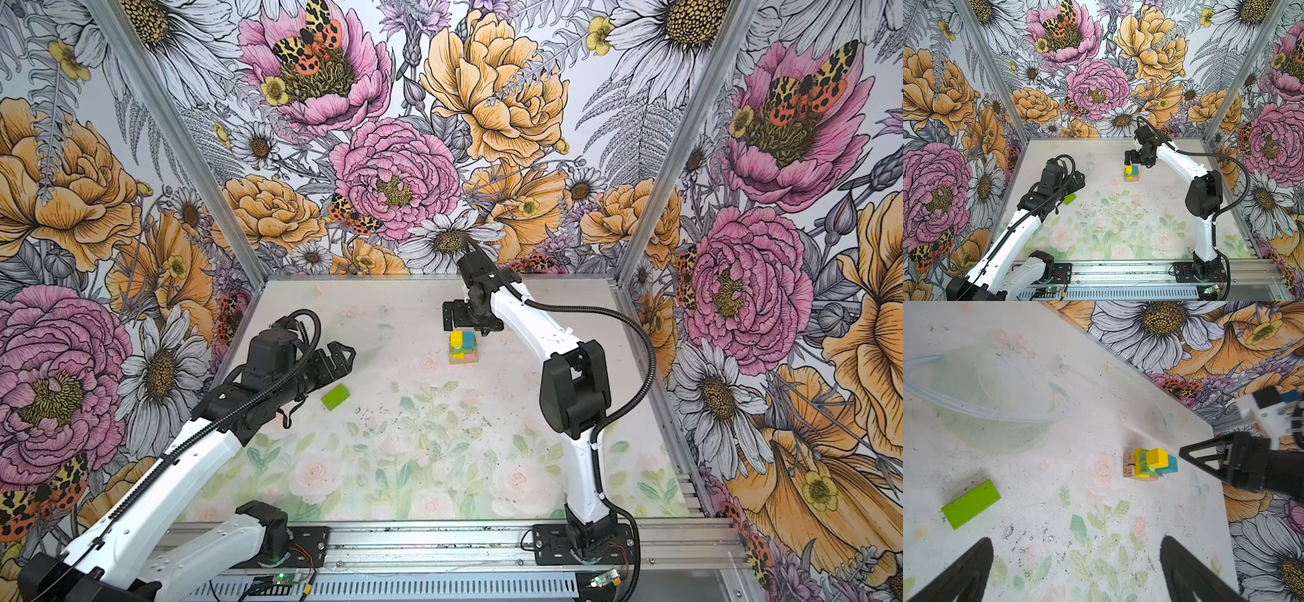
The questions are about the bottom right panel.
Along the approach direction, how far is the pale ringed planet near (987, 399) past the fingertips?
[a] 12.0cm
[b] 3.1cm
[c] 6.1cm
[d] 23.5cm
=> [d] 23.5cm
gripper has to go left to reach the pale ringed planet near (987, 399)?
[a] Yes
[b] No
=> [a] Yes
